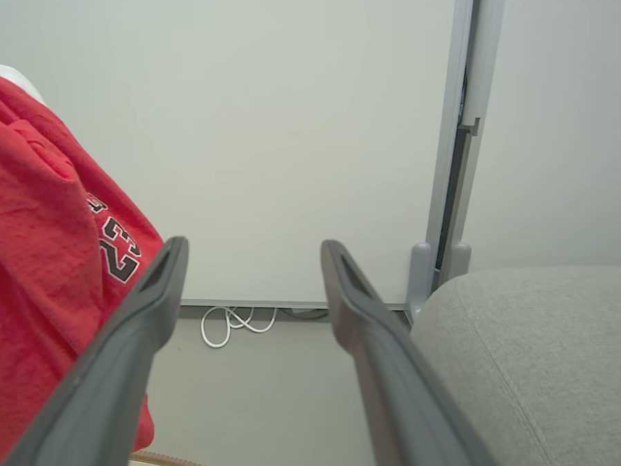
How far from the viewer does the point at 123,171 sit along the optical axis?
0.700 metres

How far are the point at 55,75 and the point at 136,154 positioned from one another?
0.738ft

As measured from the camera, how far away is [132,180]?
0.709m

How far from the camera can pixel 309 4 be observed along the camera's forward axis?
0.583 m

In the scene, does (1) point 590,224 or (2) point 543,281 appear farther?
(1) point 590,224

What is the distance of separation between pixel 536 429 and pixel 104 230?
0.343 metres

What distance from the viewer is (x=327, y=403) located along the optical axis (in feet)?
2.221

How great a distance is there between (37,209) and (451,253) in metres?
0.780

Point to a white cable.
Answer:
[233,322]

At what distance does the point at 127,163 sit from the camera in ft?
2.279

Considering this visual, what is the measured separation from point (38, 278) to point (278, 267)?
26.48 inches

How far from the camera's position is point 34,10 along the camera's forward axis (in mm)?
563

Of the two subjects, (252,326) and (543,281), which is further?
(252,326)

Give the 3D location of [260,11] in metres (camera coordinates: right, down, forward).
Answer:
(-0.088, -0.394, 0.584)

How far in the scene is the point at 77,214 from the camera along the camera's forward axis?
0.486 ft

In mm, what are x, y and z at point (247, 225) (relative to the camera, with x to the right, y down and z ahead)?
(-147, -16, 758)

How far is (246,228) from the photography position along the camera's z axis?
29.95 inches

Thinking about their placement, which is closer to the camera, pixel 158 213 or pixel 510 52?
pixel 510 52
